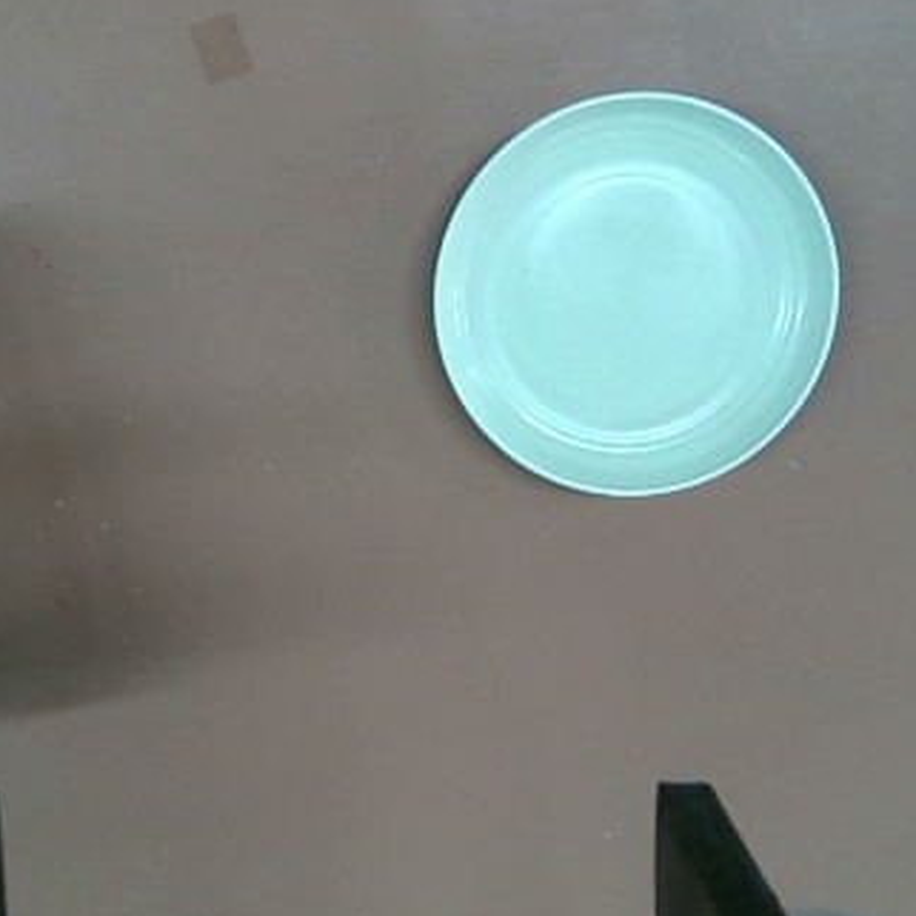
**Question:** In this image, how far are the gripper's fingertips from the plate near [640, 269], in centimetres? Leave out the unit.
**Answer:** 43.0

